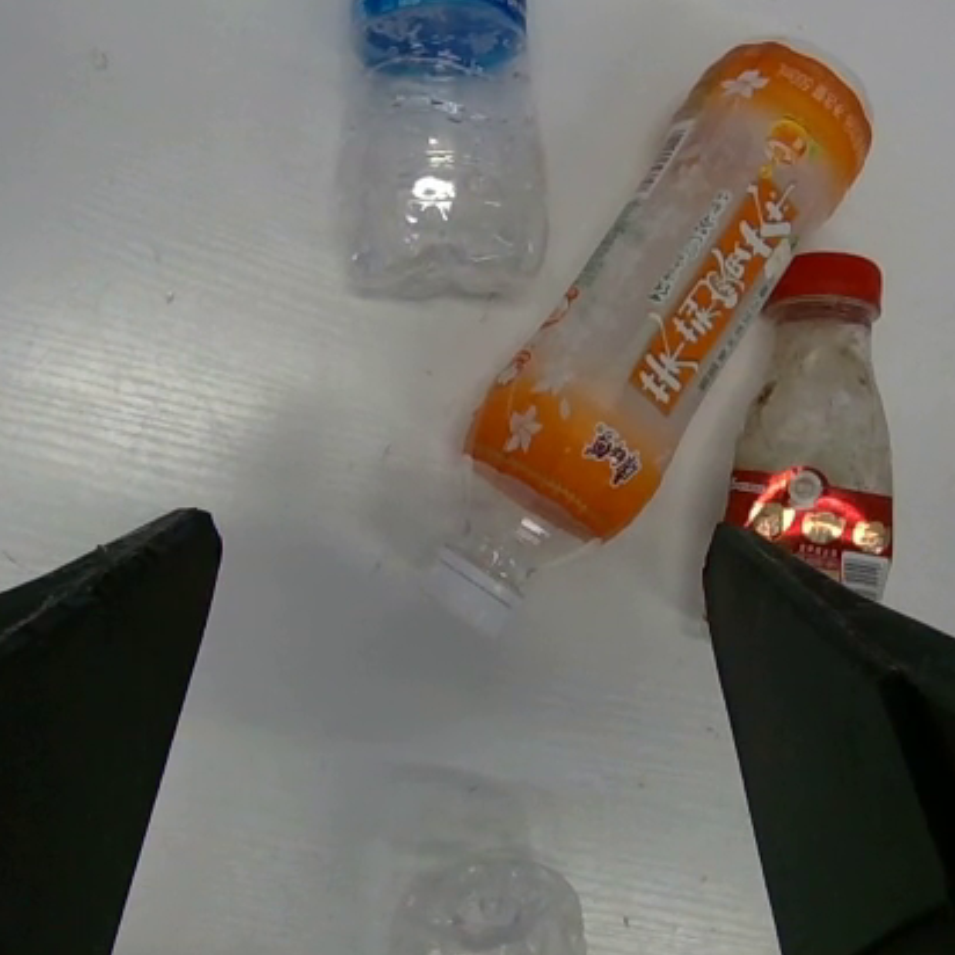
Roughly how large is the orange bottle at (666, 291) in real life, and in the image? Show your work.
Actual size ≈ 21.2 cm
Endpoints: (460, 615), (818, 55)
Apparent size = √((818 − 460)² + (615 − 55)²) = 665 px
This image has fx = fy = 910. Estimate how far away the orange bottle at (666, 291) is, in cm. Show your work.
Distance = focal length × actual size / apparent size = 910 × 21.2 / 665 = 29.0 cm
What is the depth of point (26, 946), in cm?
9.3
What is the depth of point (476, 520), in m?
0.322
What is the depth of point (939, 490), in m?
0.369
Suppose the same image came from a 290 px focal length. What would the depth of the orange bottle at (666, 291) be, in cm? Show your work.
Distance = focal length × actual size / apparent size = 290 × 21.2 / 665 = 9.2 cm
